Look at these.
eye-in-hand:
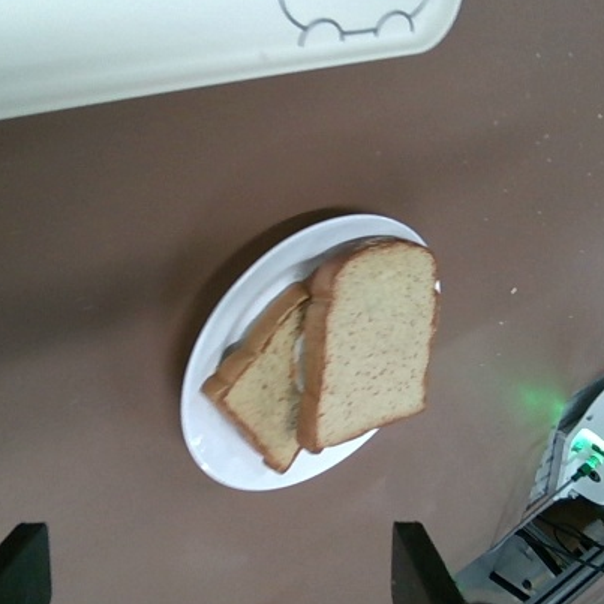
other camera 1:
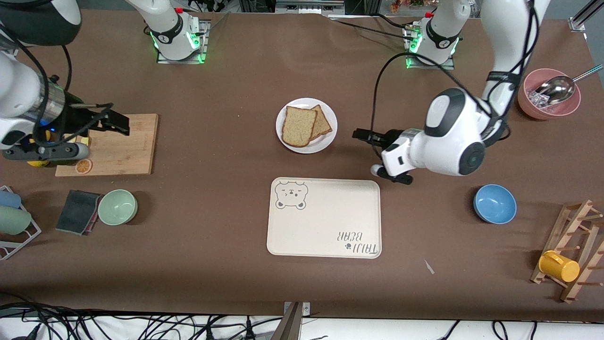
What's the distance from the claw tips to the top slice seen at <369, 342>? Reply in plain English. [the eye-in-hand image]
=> Around 244 millimeters, I'd say.
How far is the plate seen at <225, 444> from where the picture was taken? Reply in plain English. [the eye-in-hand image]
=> Close to 411 millimeters.
